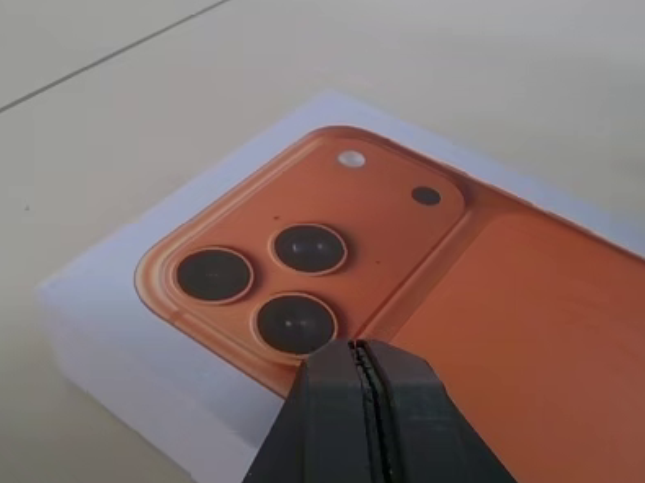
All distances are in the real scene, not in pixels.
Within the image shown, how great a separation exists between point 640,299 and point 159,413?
96mm

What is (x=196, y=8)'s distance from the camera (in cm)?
26.0

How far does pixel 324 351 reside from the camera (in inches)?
3.64

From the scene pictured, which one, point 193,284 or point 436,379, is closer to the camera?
point 436,379

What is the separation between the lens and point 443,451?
67mm

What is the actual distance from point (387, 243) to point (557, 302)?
0.035 metres

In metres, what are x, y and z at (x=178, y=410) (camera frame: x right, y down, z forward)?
(-0.024, 0.029, 0.106)

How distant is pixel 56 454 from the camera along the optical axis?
11.1 centimetres

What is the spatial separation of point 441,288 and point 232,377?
0.153ft

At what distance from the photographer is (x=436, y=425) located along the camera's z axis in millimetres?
71

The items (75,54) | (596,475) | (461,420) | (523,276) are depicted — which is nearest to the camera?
(461,420)

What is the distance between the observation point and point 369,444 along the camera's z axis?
0.067 metres

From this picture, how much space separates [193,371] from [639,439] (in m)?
0.077

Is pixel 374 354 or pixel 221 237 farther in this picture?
pixel 221 237

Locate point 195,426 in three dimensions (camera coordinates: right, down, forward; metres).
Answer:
(-0.021, 0.031, 0.104)

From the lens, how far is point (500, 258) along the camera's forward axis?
13.4 cm

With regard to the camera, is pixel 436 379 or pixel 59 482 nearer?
pixel 436 379

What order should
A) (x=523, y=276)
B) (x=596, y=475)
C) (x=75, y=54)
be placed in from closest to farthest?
1. (x=596, y=475)
2. (x=523, y=276)
3. (x=75, y=54)

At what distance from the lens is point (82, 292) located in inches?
4.62

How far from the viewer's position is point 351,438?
0.223ft

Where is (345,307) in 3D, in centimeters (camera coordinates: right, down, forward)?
(0.4, 1.2, 12.1)

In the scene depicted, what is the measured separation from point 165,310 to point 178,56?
14.2cm
